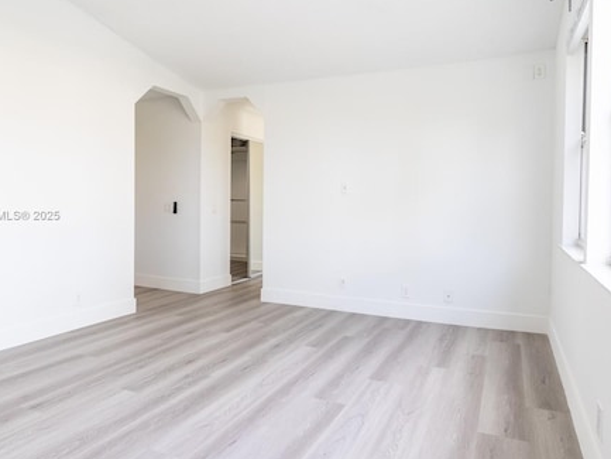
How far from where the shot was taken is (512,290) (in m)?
3.93

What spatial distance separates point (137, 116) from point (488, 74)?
4.58 metres

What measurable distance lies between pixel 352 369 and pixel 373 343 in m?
0.62

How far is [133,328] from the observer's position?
415cm

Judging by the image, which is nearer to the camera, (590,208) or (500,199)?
(590,208)

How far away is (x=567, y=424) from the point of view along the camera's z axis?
2.22 m

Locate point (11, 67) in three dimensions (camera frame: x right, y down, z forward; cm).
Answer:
(-241, -135, 358)

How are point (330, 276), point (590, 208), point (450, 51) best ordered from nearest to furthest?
1. point (590, 208)
2. point (450, 51)
3. point (330, 276)

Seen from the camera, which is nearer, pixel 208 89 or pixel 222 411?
pixel 222 411

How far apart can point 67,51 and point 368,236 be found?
3422 mm

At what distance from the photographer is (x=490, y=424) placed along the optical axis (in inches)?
89.1

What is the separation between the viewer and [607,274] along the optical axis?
1.82 meters

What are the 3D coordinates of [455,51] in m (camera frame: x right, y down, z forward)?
(1.43, -1.70, 3.86)

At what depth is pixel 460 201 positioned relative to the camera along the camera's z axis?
410 cm

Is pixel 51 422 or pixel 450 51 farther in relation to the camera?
pixel 450 51

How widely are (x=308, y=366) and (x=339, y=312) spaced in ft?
5.22

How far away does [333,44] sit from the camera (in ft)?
13.2

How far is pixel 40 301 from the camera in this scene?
3.89 metres

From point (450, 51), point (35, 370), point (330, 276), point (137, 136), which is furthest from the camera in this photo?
point (137, 136)

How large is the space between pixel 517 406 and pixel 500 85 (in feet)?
9.49

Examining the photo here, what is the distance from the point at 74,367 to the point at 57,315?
3.34ft

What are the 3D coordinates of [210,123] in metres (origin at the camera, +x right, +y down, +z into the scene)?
(-1.25, -1.42, 5.66)

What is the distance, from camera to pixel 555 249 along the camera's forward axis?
3455 millimetres
